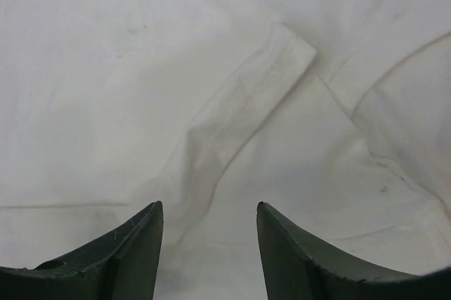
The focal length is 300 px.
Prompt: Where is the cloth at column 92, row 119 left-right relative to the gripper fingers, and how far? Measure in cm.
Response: left: 11 centimetres

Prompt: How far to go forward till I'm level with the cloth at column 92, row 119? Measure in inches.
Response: about 5 inches

